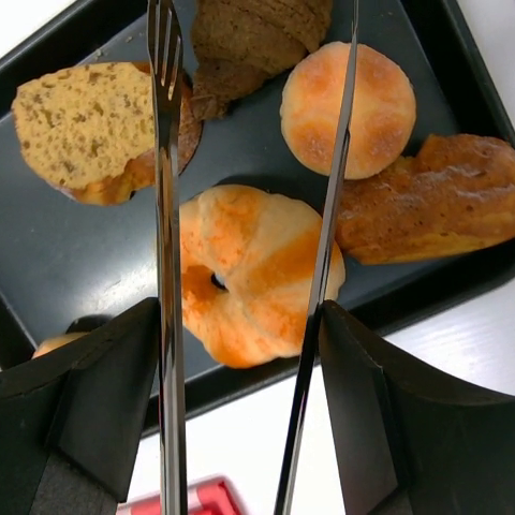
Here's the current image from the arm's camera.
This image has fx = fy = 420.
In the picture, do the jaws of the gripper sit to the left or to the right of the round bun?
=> left
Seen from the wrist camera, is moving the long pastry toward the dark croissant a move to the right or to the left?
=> left
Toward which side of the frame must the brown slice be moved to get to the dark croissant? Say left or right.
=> right
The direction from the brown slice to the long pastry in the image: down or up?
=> down
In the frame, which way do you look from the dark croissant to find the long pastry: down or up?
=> down
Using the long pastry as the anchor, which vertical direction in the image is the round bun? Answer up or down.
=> up
